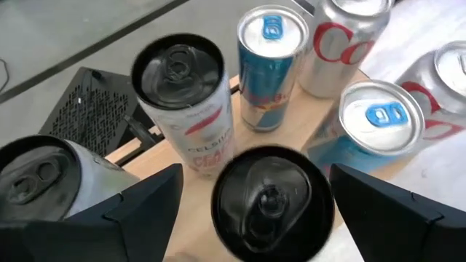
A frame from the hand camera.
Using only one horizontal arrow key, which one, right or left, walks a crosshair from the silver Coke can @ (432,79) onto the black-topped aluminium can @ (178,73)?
left
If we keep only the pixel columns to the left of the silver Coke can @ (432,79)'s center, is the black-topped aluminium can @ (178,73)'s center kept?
yes
